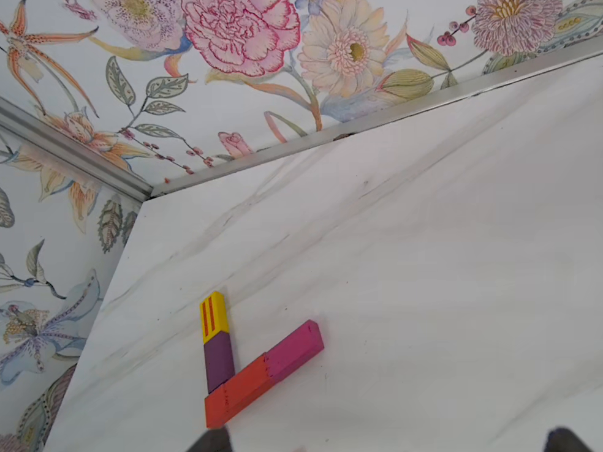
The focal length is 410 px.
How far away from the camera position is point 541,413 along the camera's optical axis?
0.860 feet

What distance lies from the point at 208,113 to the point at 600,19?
522 mm

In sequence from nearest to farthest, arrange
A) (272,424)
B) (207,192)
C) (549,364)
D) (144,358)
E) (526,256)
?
(549,364) < (526,256) < (272,424) < (144,358) < (207,192)

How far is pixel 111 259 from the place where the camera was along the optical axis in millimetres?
838

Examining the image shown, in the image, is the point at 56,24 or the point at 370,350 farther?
the point at 56,24

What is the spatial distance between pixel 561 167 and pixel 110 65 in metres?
0.580

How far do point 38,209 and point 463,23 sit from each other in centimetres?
70.6

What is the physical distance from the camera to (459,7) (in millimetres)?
407

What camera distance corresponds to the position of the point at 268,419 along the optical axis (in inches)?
16.55

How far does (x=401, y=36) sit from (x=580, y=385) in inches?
14.68

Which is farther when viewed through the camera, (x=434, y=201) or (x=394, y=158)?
(x=394, y=158)

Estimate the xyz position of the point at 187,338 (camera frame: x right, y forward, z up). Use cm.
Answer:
(-13.7, 56.4, -13.3)

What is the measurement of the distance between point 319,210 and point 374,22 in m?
0.210

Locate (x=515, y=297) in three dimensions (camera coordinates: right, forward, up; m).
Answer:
(0.173, 0.306, -0.055)

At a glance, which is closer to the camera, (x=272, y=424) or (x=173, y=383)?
(x=272, y=424)

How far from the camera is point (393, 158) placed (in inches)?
18.19

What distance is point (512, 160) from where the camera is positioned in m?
0.359

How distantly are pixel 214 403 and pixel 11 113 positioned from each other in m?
0.552

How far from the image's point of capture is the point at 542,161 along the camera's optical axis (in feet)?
1.109

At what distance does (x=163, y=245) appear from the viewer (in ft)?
2.328

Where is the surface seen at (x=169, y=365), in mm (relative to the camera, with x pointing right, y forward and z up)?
(-159, 563, -164)

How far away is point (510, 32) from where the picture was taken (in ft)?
1.338

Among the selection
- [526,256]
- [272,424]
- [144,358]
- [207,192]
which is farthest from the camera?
[207,192]
